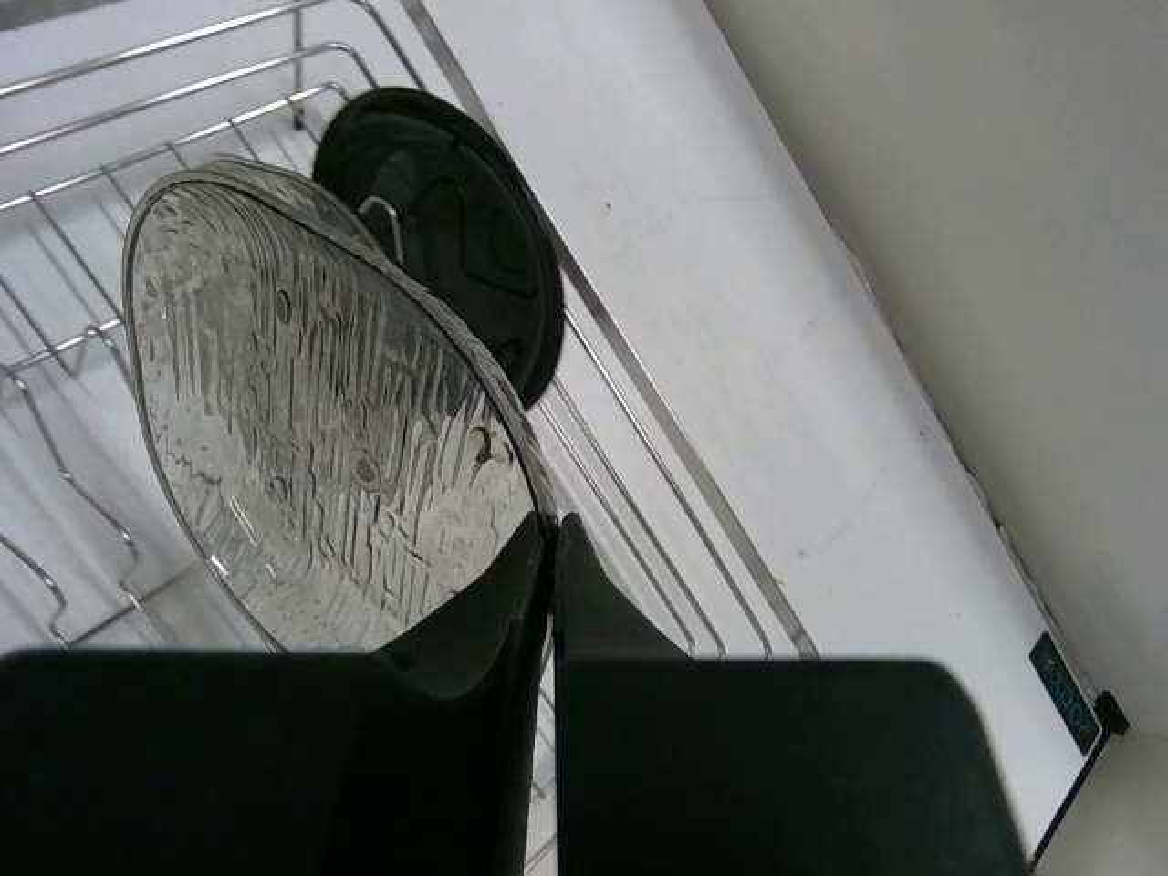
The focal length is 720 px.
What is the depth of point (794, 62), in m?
0.504
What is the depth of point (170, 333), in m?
0.197
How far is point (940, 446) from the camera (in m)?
0.568
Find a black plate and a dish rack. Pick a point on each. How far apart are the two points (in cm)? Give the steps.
Black plate: pixel (404, 146), depth ≈ 28.4 cm
Dish rack: pixel (99, 570), depth ≈ 31.6 cm
Difference across the image ≈ 22.7 cm
Depth difference = 31.6 − 28.4 = 3.2 cm
Straight-line distance = √(difference across the image² + depth difference²) = √(22.7² + 3.2²) = 22.9 cm
